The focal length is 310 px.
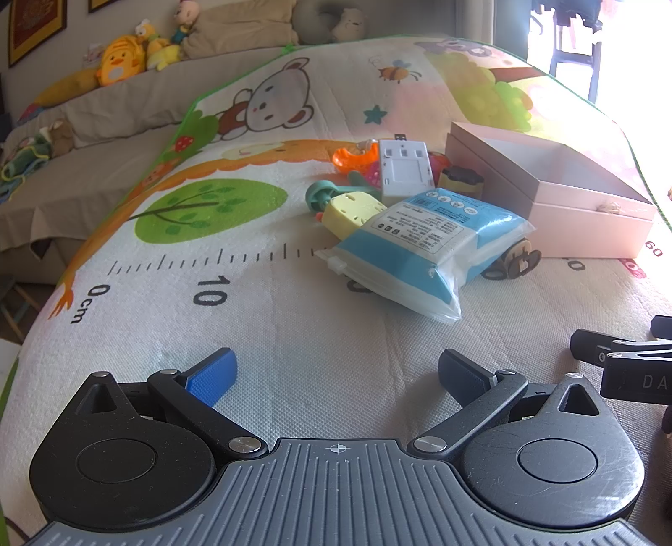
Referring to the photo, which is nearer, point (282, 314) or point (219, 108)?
point (282, 314)

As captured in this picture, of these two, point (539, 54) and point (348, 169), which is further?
point (539, 54)

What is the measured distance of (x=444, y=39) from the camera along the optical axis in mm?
544

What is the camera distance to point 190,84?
97.9 cm

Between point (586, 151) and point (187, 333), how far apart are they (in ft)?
2.058

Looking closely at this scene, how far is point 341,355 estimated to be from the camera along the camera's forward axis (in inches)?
6.32

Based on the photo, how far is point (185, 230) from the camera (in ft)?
0.849

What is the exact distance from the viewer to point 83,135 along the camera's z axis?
102.0cm

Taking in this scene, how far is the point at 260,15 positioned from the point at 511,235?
52.36 inches

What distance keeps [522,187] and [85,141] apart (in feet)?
5.555

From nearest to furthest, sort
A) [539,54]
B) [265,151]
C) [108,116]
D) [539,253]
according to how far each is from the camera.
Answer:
[539,253]
[265,151]
[108,116]
[539,54]

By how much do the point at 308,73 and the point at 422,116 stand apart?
285mm

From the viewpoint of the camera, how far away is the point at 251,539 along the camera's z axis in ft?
0.115

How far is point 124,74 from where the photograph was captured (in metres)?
0.966

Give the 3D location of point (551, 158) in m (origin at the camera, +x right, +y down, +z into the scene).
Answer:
(0.305, -0.169, 0.345)

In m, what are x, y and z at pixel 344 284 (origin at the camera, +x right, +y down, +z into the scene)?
(0.005, 0.005, 0.203)

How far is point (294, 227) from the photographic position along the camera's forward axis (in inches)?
10.26

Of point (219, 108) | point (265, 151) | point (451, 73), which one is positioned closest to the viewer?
point (265, 151)

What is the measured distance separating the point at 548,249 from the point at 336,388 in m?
0.224

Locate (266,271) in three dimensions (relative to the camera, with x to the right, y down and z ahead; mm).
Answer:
(-48, -4, 214)

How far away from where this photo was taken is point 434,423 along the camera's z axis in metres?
0.128

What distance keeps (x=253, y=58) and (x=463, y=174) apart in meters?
1.095
